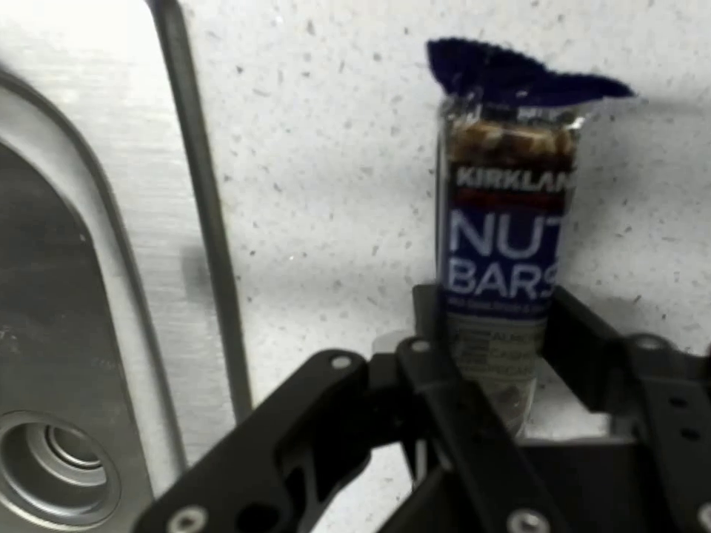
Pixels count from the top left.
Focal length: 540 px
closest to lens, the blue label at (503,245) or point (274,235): The blue label at (503,245)
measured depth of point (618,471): 8.7 centimetres
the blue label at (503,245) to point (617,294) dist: 5.9 centimetres
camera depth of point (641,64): 13.9 centimetres
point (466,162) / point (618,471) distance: 7.2 centimetres
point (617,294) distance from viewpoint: 16.5 centimetres
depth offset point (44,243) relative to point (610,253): 18.5 centimetres
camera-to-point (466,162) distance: 12.5 centimetres
